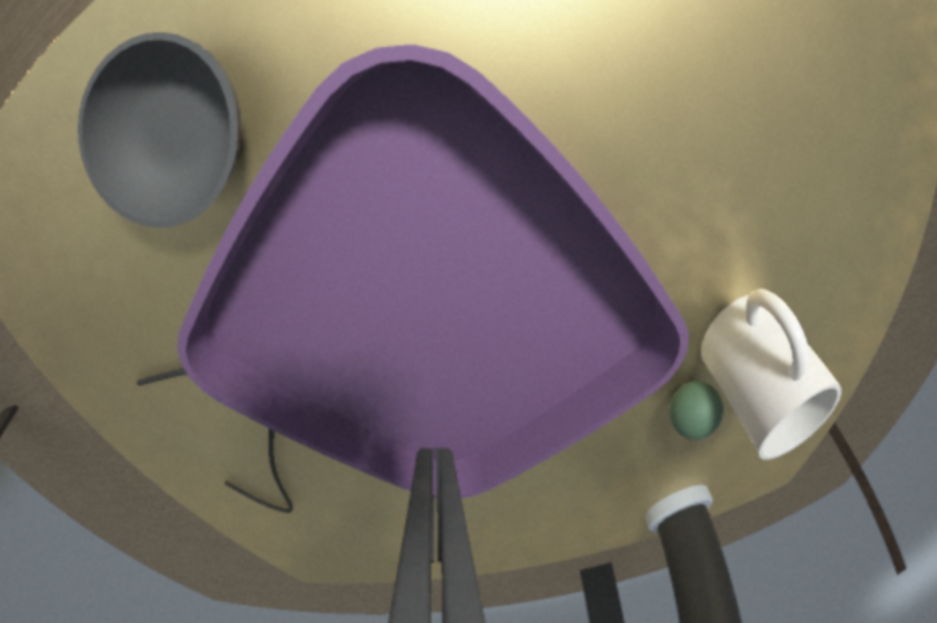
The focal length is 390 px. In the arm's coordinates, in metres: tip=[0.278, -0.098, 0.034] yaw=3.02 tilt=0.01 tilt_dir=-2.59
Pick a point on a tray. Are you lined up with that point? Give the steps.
Tray: pixel (427, 283)
Going straight down, the gripper lands at: (430, 311)
Error right in the picture ≈ -0.001 m
Error up in the picture ≈ 0.017 m
Picture right, in the arm's axes = (cos(yaw), sin(yaw)) = (cos(3.02), sin(3.02)) = (-0.993, 0.121)
Picture up, in the arm's axes = (-sin(yaw), cos(yaw)) = (-0.121, -0.993)
Move = error right · picture right + error up · picture up = -0.001 · (-0.993, 0.121) + 0.017 · (-0.121, -0.993) = (-0.001, -0.017) m
Goal = tip + move = (0.278, -0.098) + (-0.001, -0.017) = (0.277, -0.115) m
Length of the move = √((-0.001)² + (-0.017)²) = 0.017 m
Lined up (within 0.02 m)? 0.017 < 0.02, so yes
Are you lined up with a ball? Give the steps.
Ball: pixel (695, 410)
Going straight down, the gripper lands at: (430, 311)
Error right in the picture ≈ 0.178 m
Error up in the picture ≈ -0.063 m
Picture right, in the arm's axes = (cos(yaw), sin(yaw)) = (cos(3.02), sin(3.02)) = (-0.993, 0.121)
Picture up, in the arm's axes = (-sin(yaw), cos(yaw)) = (-0.121, -0.993)
Move = error right · picture right + error up · picture up = 0.178 · (-0.993, 0.121) + (-0.063) · (-0.121, -0.993) = (-0.169, 0.084) m
Goal = tip + move = (0.278, -0.098) + (-0.169, 0.084) = (0.109, -0.014) m
Length of the move = √((-0.169)² + 0.084²) = 0.189 m
Lined up (within 0.02 m)? 0.189 ≥ 0.02, so no
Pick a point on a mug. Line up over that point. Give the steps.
Mug: pixel (768, 373)
Going straight down, the gripper lands at: (430, 311)
Error right in the picture ≈ 0.189 m
Error up in the picture ≈ -0.004 m
Picture right, in the arm's axes = (cos(yaw), sin(yaw)) = (cos(3.02), sin(3.02)) = (-0.993, 0.121)
Picture up, in the arm's axes = (-sin(yaw), cos(yaw)) = (-0.121, -0.993)
Move = error right · picture right + error up · picture up = 0.189 · (-0.993, 0.121) + (-0.004) · (-0.121, -0.993) = (-0.187, 0.027) m
Goal = tip + move = (0.278, -0.098) + (-0.187, 0.027) = (0.091, -0.071) m
Length of the move = √((-0.187)² + 0.027²) = 0.189 m
Lined up to begin with (within 0.02 m)? 0.189 ≥ 0.02, so no
